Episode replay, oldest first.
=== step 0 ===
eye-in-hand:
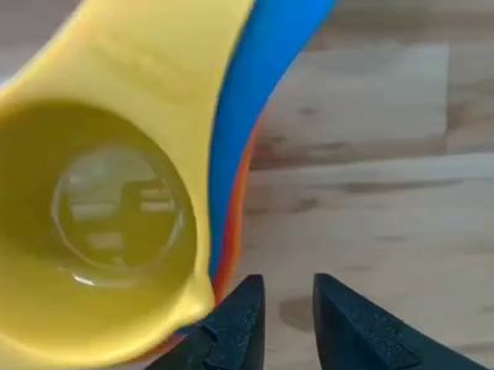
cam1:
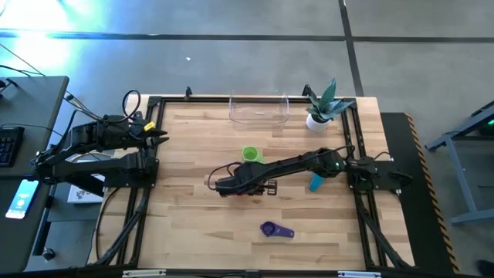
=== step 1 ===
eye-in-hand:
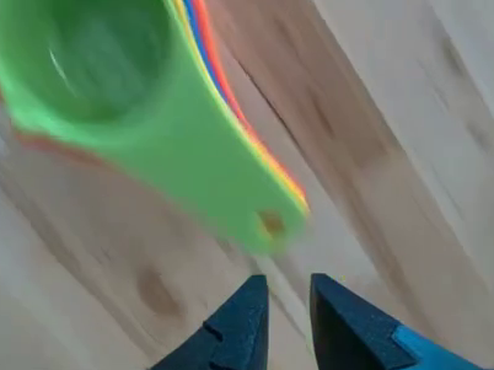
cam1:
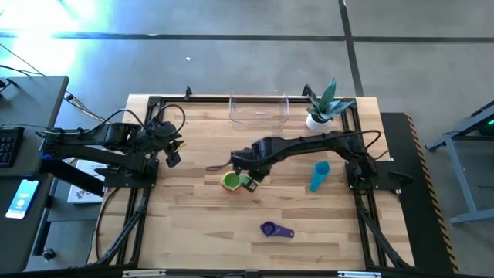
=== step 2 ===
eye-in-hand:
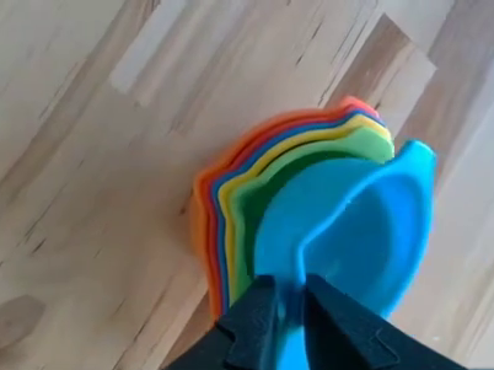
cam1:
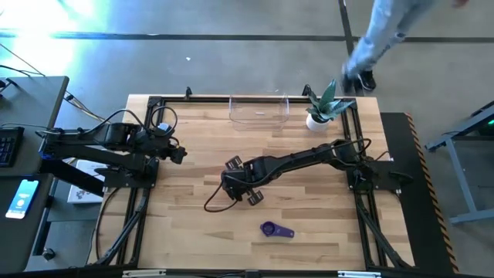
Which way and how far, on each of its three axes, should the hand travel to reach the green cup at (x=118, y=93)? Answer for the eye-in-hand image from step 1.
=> 6.3 cm left, 4.9 cm up, 6.3 cm forward
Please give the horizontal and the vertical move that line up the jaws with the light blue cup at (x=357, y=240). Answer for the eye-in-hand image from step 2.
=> 2.5 cm right, 0.1 cm up
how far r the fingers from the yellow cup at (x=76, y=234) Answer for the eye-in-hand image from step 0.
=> 8.7 cm
